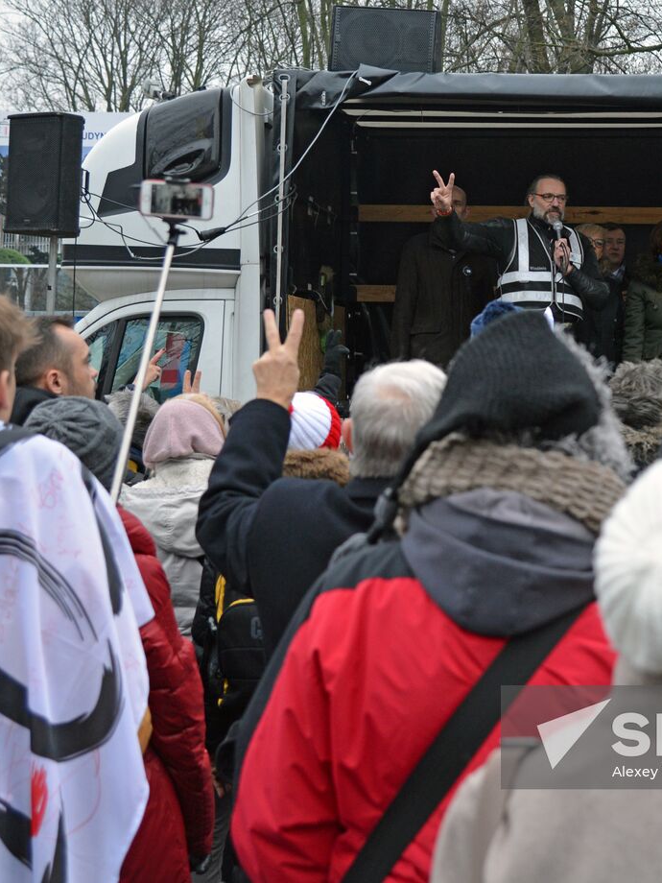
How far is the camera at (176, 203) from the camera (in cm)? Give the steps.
Opposite edges: (139, 198), (213, 203)
True span ≈ 22.3 cm
Span in the image = √((213 − 139)² + (203 − 198)²) = 74 px
Focal length ≈ 1380 px
Distance = focal length × true span ÷ span in the image = 1380 × 22.3 ÷ 74 = 415.9 cm
